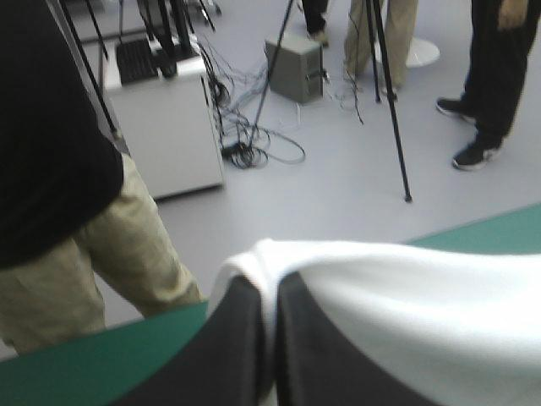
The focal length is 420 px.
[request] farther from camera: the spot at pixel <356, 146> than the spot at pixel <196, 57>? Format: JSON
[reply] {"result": true}
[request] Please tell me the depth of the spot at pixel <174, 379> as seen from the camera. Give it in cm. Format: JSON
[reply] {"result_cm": 6}
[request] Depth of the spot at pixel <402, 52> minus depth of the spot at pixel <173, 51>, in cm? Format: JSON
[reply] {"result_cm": 44}
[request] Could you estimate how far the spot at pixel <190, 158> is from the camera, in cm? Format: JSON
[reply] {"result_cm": 182}
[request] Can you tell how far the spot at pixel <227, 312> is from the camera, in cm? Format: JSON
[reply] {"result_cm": 9}
